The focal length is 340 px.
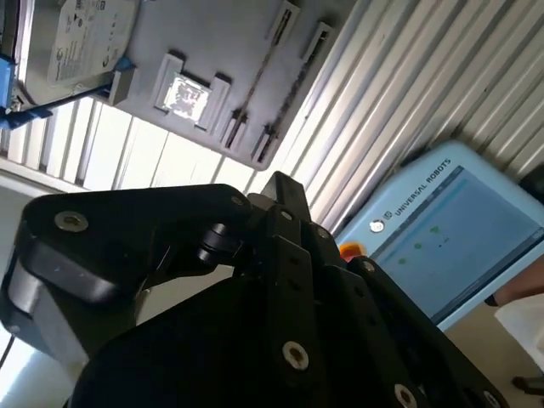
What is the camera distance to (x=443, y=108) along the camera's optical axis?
352 mm

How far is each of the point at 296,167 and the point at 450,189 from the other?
6.75 inches

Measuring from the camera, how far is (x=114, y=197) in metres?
0.086

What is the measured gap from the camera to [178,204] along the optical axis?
0.097 m

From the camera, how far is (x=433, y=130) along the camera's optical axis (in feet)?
1.194

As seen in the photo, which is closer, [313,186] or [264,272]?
[264,272]

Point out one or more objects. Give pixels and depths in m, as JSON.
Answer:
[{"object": "ram", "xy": [261, 70], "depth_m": 0.322}]

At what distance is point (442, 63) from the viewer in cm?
33.1

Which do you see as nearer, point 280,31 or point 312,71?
point 280,31

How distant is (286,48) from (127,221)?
0.281m

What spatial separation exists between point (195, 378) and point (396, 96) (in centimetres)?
35.0

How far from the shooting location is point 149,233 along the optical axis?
81 mm

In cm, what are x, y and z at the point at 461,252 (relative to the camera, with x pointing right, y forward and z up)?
(23.4, 41.1, -6.1)

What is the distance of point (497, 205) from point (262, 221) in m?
0.367

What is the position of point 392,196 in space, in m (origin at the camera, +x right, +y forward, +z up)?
(0.132, 0.366, 0.007)

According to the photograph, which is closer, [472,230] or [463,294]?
[472,230]

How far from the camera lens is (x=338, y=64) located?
0.329 m

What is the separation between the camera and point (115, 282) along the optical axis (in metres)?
0.066
